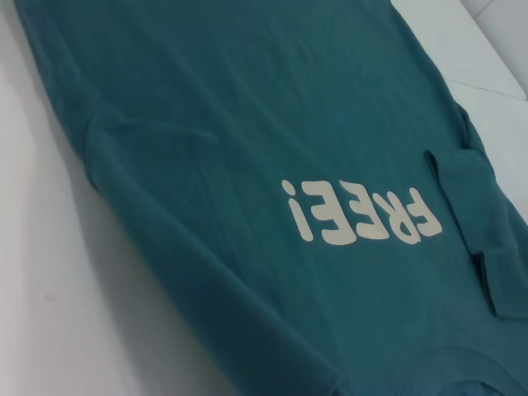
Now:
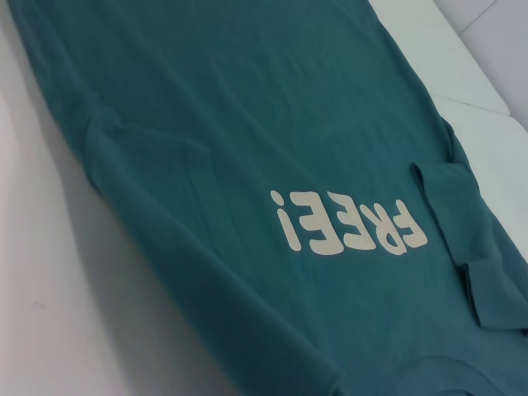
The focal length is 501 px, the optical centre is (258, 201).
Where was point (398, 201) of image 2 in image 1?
[411, 189]
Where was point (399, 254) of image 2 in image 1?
[413, 243]
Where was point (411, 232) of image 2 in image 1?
[425, 220]
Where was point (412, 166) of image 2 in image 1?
[427, 153]
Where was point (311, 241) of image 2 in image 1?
[323, 231]
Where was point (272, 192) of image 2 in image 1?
[283, 182]
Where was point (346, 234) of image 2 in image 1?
[358, 224]
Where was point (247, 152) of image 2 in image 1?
[257, 141]
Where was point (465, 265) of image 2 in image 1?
[481, 253]
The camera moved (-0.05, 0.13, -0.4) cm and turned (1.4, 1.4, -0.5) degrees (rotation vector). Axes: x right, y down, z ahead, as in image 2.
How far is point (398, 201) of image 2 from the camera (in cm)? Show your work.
Match in image 1: (411, 189)
Lens distortion: small
Without the rotation = (411, 189) rotated by (-1.4, -1.4, 0.5) degrees = (398, 203)
Disparity in y = 203 - 201 = 2 px, too small to triangulate
Estimated depth ≈ 46.1 cm
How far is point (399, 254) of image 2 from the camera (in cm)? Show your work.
Match in image 1: (413, 243)
Lens distortion: small
Without the rotation = (413, 243) rotated by (-1.4, -1.4, 0.5) degrees = (400, 256)
Disparity in y = 256 - 254 = 2 px, too small to triangulate
Estimated depth ≈ 41.2 cm
